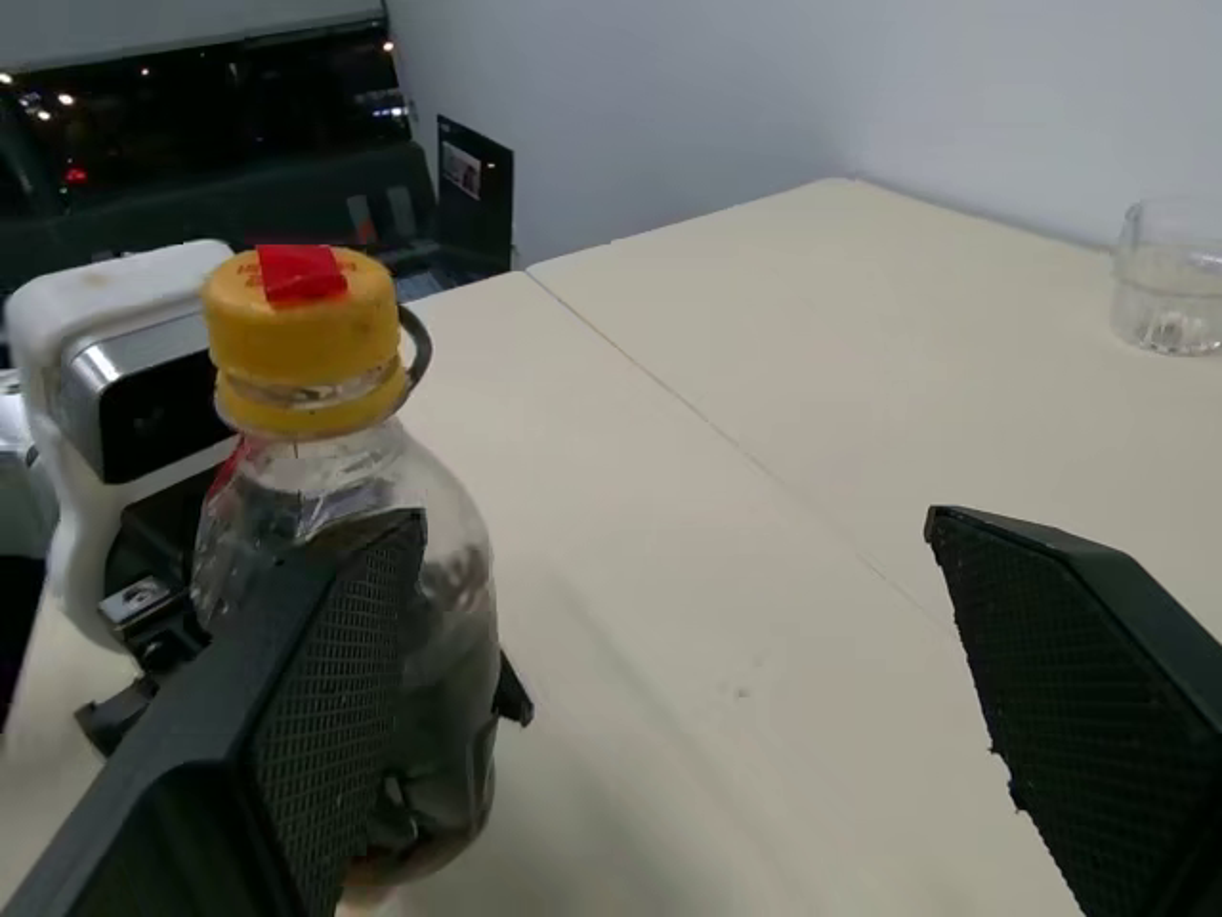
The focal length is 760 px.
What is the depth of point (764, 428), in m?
0.456
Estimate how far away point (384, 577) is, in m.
0.089
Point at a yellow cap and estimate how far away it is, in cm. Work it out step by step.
Location: (277, 348)
Edge pixels: (210, 354), (397, 328)
Size in the image = √((397 − 210)² + (354 − 328)²) = 189 px
Physical size ≈ 2.7 cm
Depth = focal length × physical size / size in the image = 760 × 2.7 / 189 = 10.9 cm
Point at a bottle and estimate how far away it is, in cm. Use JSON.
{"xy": [302, 316], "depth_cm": 10.4}
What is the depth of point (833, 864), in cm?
24.9
